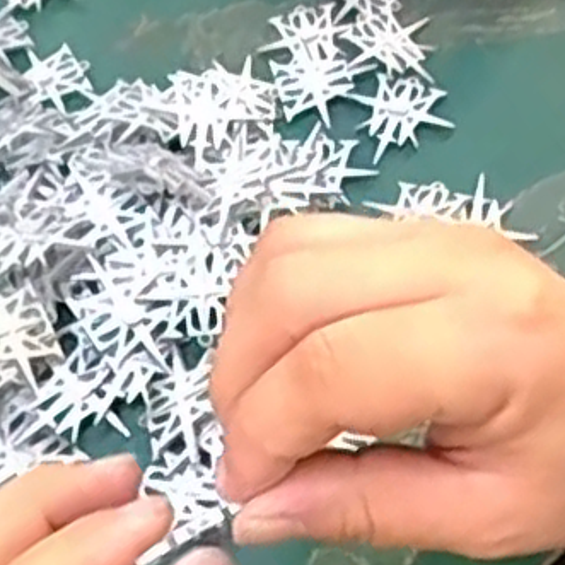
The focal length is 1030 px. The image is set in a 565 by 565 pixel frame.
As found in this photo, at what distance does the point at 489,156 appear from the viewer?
0.371 meters

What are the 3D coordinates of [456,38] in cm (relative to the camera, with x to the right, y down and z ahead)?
(6.9, -9.7, 39.6)

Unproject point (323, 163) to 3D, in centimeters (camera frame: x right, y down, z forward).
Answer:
(1.5, -4.4, 37.4)

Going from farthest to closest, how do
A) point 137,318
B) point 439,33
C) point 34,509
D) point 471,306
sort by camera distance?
point 439,33
point 137,318
point 34,509
point 471,306

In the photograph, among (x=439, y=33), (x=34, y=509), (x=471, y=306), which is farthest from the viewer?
(x=439, y=33)

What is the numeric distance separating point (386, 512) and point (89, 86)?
0.795 ft

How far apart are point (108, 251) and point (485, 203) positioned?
132 mm

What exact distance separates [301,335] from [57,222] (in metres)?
0.162

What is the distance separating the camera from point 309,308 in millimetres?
210

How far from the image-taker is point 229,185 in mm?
348

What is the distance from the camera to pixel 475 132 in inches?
14.79

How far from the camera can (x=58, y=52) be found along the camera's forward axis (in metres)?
0.411

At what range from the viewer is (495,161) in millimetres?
371

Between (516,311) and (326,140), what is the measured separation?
19.3 cm

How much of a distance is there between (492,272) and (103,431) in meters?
0.171

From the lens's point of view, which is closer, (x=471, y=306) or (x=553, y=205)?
(x=471, y=306)

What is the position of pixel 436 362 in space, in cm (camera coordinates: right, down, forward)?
(2.9, 1.5, 19.4)

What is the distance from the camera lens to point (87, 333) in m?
0.340

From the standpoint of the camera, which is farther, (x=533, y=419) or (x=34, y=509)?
(x=34, y=509)

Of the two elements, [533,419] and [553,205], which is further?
[553,205]

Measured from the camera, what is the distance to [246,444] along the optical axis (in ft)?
0.680

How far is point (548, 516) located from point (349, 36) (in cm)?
23.6

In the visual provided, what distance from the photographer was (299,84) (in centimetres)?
39.0
